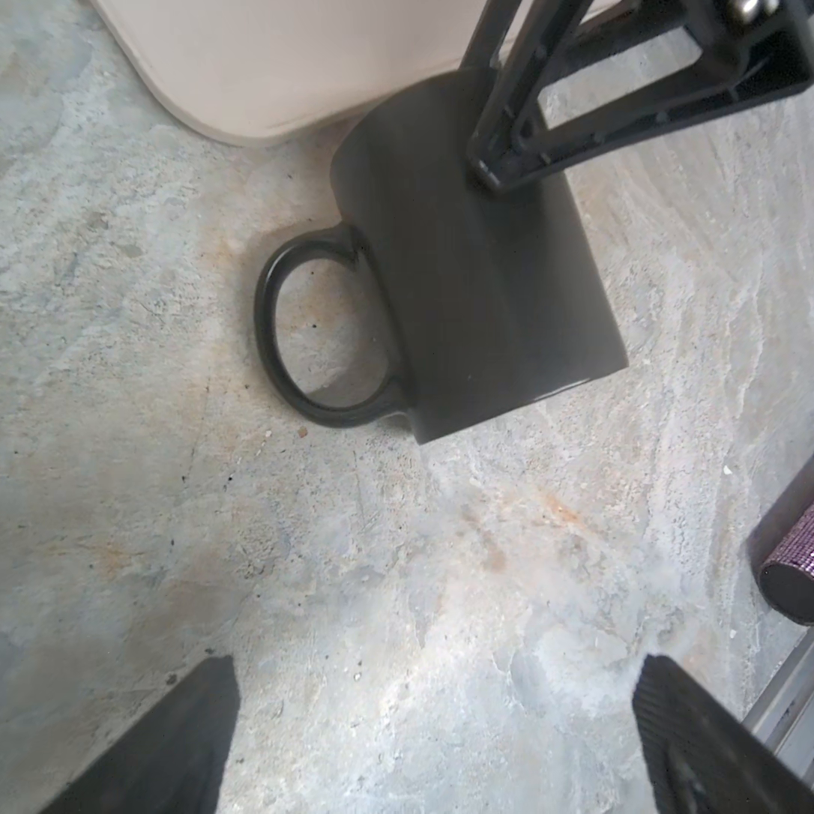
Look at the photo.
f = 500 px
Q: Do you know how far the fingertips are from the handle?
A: 140 mm
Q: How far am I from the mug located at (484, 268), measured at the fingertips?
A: 107 mm
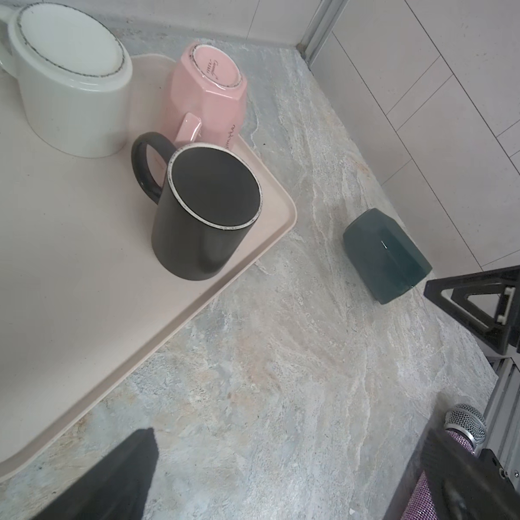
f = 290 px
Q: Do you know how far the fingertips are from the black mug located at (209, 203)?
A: 178 mm
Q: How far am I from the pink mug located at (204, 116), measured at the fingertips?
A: 261 mm
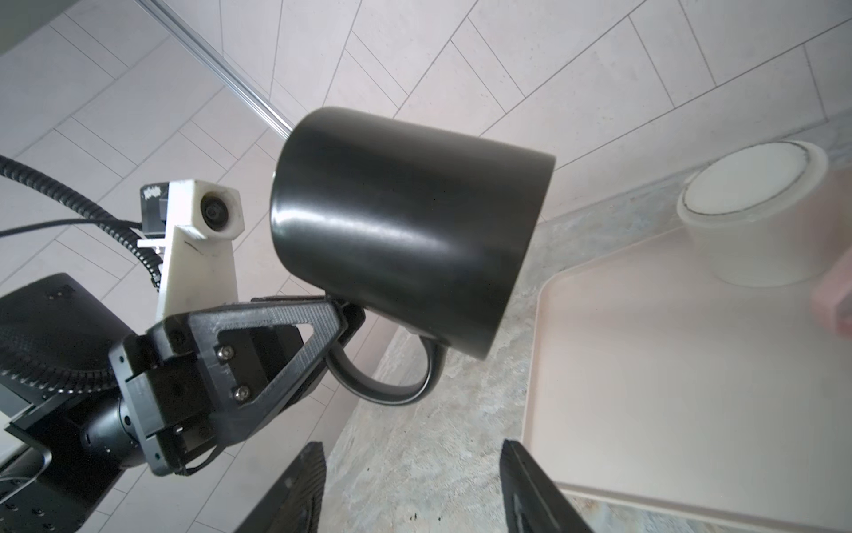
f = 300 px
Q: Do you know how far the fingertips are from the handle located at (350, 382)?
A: 74 mm
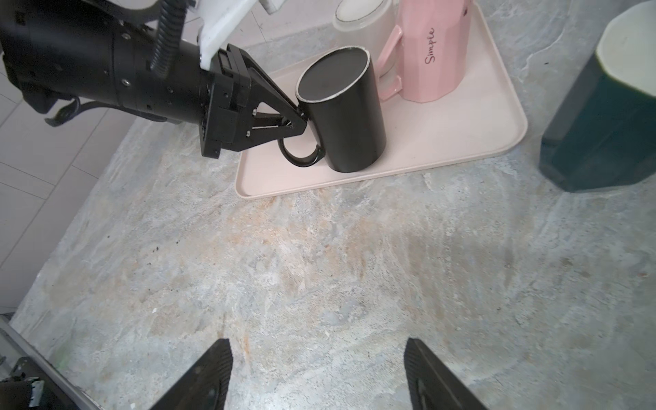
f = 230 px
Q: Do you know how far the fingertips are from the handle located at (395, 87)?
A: 337 mm
